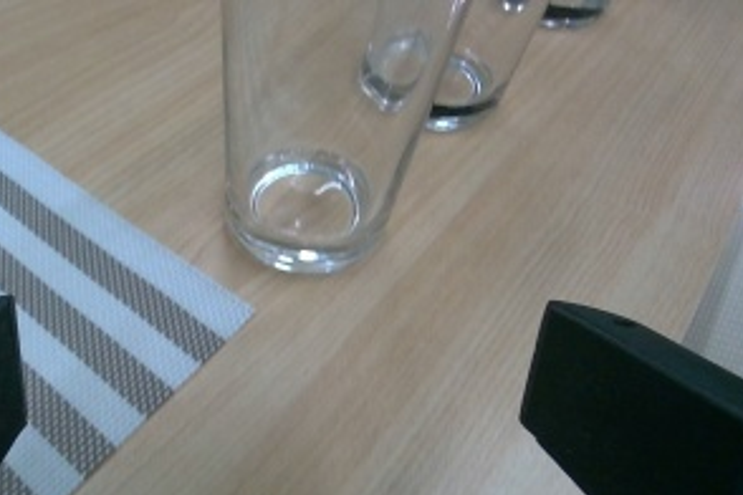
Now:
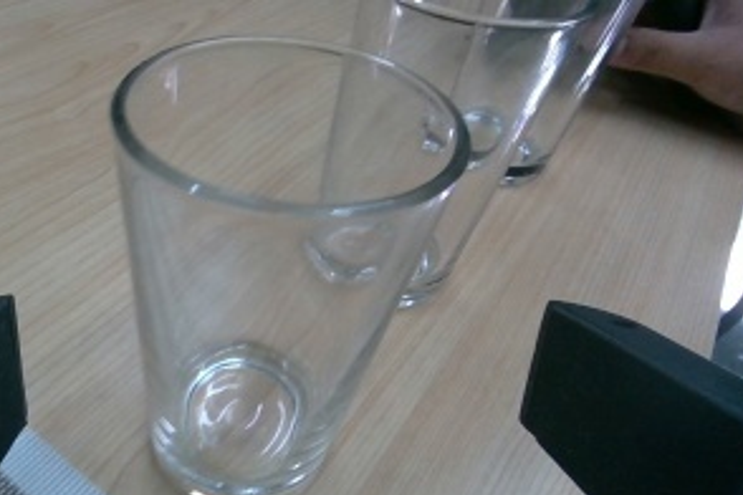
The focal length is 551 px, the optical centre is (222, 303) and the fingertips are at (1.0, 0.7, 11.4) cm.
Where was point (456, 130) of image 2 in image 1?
out of view
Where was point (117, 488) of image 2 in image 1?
[198, 260]
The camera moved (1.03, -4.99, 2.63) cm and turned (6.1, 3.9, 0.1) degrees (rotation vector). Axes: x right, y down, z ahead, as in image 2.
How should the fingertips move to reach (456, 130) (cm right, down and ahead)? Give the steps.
Same point in image 1: out of view, so can't triangulate
Depth by eye ~ 9.7 cm
Right of the camera = (x - centre x) * depth / focal length = (456 - 222) * 9.7 / 551 = 4.1 cm
Down from the camera = (y - centre y) * depth / focal length = (130 - 303) * 9.7 / 551 = -3.0 cm
Offset = (right, down, depth) - fingertips = (4.1, -3.0, 9.7) - (1.0, 0.7, 11.4) = (3.1, -3.7, -1.7) cm
Between the fingers? no
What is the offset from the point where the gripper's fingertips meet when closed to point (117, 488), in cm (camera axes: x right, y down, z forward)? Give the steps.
Same point in image 1: (198, 260)
Lens distortion: small
Corrected for the turn = (198, 260) rotated by (-6.1, -3.9, -0.1) degrees = (160, 319)
Shift in y = 319 - 488 = -169 px
Pixels from centre = 319 - 303 = 16 px
Depth = (focal length * move down - pixels from centre * move ahead) / shift = (551 * (-4.99) - 16 * 2.63) / (-169) = (-2749.49 - 42.08) / (-169) = -2791.57 / (-169) = 16.5 cm
Right of the camera = (x - centre x) * depth / focal length = (117 - 222) * 16.5 / 551 = -3.1 cm
Down from the camera = (y - centre y) * depth / focal length = (488 - 303) * 16.5 / 551 = 5.5 cm
Offset = (right, down, depth) - fingertips = (-3.1, 5.5, 16.5) - (1.0, 0.7, 11.4) = (-4.1, 4.8, 5.1) cm
Between the fingers? no
